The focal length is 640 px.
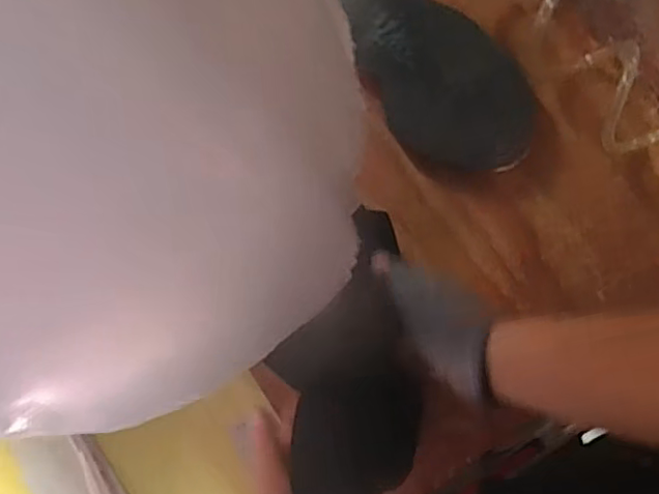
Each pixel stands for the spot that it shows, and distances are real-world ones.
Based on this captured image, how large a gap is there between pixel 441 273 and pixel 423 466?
16.3cm

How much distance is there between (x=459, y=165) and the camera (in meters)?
0.513

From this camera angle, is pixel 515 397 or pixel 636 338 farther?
pixel 515 397

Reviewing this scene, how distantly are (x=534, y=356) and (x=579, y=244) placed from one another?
19.9cm

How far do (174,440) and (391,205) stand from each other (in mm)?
278

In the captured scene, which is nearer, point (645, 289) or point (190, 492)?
point (645, 289)

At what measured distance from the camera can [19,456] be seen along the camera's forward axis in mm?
588

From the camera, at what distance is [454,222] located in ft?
1.703

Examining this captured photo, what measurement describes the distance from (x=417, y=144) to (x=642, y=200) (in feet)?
0.600

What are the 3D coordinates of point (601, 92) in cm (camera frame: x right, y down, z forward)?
(21.0, -11.8, 49.0)

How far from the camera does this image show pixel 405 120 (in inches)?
20.46

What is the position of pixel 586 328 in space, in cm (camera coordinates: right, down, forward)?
(13.0, 4.1, 31.2)

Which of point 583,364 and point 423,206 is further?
point 423,206

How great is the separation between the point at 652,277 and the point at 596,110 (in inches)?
5.38

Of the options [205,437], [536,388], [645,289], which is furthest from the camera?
[205,437]

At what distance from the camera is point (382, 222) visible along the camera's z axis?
531 mm

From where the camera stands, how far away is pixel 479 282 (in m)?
0.511

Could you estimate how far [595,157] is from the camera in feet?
1.624

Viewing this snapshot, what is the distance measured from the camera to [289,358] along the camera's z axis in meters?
0.388

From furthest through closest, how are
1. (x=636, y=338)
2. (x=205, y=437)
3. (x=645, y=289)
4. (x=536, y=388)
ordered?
(x=205, y=437) → (x=645, y=289) → (x=536, y=388) → (x=636, y=338)

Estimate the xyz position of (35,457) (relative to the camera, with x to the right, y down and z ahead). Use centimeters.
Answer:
(-26.2, 19.0, 59.0)

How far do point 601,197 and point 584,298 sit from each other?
3.19 inches

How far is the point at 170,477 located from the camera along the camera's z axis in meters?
0.568
